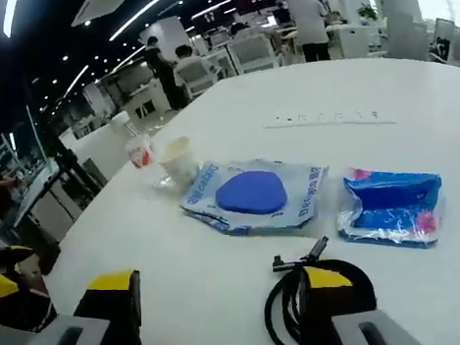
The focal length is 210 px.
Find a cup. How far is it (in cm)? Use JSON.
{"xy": [178, 160], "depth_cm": 33.2}
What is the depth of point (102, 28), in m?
3.162
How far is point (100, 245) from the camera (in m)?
0.368
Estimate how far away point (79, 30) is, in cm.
269.6
